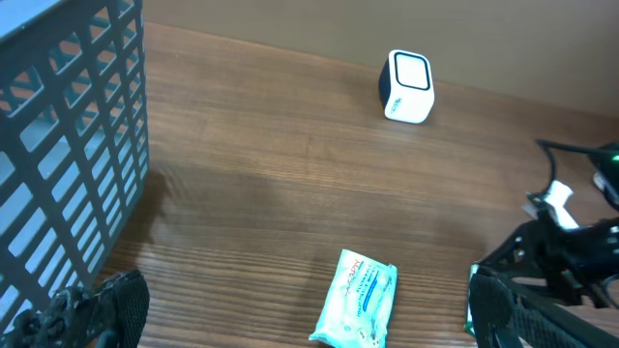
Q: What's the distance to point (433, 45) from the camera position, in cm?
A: It's about 69.8 centimetres away.
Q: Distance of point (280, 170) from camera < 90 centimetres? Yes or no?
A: yes
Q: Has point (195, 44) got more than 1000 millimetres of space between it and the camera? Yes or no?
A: no
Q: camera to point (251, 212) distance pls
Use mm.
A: Maybe 403 millimetres.
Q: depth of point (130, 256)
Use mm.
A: About 333 millimetres from the camera.
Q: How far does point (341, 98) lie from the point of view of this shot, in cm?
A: 61.9 centimetres, roughly.
